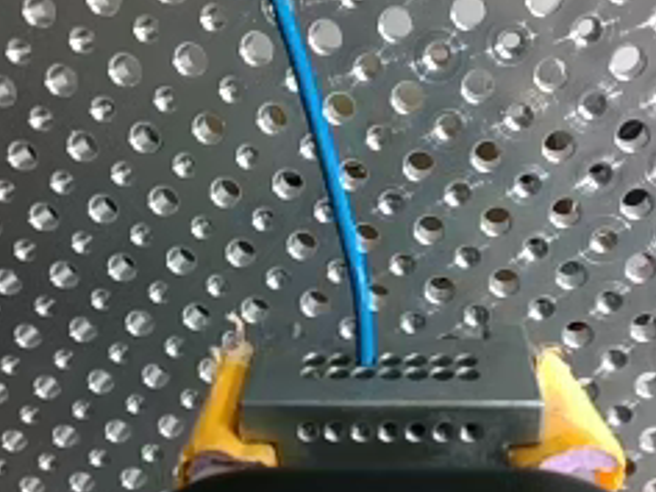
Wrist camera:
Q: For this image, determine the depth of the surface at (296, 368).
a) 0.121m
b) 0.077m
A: a)
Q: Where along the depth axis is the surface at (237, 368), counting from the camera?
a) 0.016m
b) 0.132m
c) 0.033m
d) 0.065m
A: b)
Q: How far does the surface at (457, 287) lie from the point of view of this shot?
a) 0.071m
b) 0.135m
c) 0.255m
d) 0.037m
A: c)
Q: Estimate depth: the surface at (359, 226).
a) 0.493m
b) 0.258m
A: b)
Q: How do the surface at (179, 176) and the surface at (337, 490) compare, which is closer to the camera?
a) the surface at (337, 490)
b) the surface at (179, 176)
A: a)
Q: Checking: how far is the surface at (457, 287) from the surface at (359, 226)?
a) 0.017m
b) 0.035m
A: b)
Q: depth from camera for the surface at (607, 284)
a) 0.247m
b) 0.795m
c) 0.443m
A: a)
